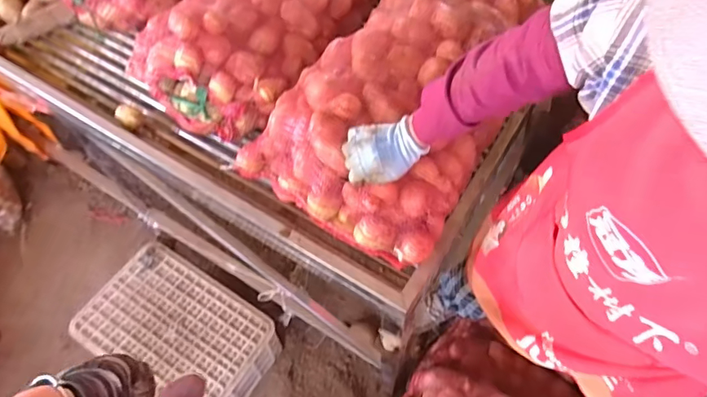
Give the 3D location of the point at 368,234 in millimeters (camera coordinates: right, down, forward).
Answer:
(27, 61, 818)

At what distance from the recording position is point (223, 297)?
4.859ft

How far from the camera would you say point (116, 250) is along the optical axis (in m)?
1.895

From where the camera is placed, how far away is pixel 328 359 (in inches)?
64.50

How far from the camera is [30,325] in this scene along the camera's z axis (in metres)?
1.724

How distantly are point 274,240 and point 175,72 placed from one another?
0.384 metres

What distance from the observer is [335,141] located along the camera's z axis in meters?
0.816

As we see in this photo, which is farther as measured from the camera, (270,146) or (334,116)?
(270,146)

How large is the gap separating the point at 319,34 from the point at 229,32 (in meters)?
0.192

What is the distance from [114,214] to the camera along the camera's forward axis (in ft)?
6.334

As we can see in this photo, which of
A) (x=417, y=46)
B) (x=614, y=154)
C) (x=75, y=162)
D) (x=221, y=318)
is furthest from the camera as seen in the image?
(x=75, y=162)

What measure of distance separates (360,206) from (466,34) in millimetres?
387

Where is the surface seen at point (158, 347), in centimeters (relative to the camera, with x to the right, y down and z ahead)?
(-55.6, 42.8, 140.7)

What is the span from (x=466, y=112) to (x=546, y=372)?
906 mm

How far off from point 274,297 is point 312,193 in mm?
562

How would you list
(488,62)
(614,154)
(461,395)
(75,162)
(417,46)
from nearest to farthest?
1. (614,154)
2. (488,62)
3. (417,46)
4. (461,395)
5. (75,162)

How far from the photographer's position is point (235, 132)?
101.4cm

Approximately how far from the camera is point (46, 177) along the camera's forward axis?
2.048 m

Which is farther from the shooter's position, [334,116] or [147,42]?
[147,42]

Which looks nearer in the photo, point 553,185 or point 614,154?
point 614,154

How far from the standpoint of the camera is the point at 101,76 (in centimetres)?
122.4

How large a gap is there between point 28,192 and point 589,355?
2.141m

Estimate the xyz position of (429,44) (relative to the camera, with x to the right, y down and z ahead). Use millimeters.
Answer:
(144, -291, 903)
